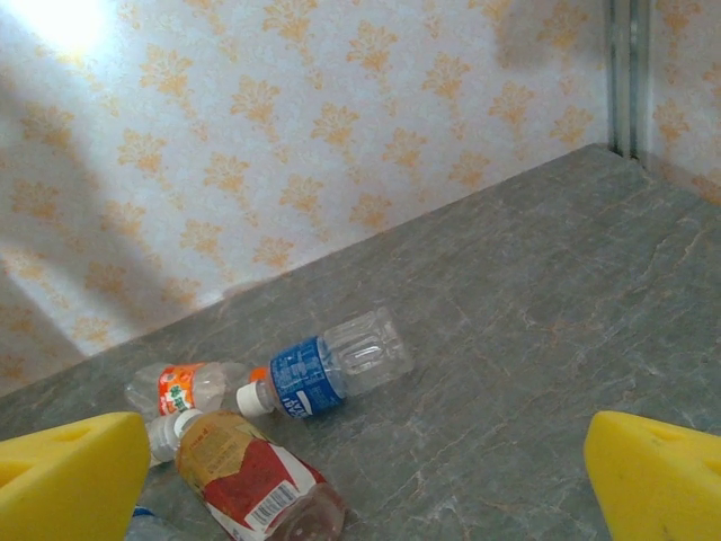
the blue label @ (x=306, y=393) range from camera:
37 centimeters
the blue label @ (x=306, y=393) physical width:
4 centimeters
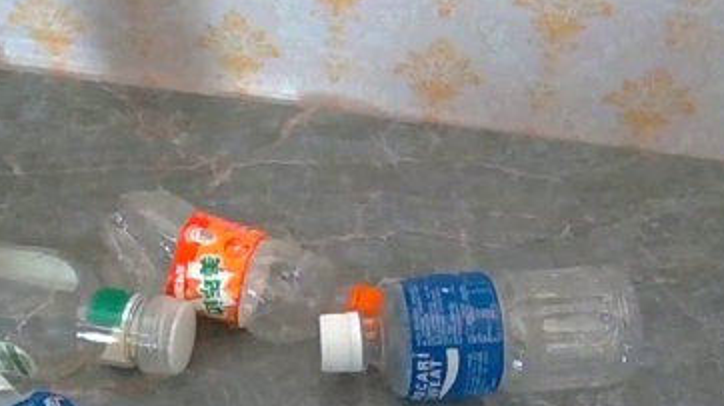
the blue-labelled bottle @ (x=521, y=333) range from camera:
38 centimeters
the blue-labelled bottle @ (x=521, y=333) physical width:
6 centimeters
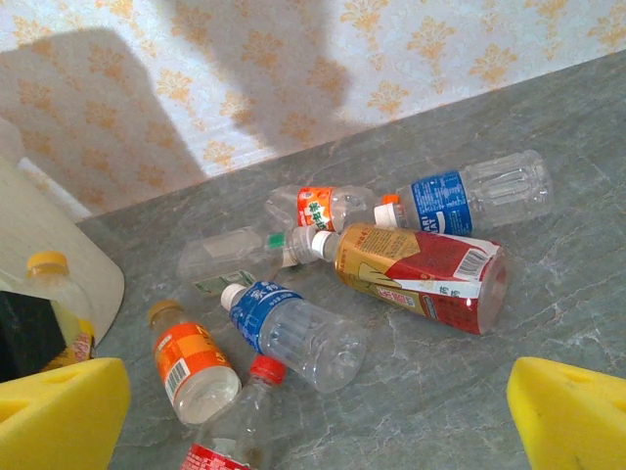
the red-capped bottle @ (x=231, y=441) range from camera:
29 centimeters
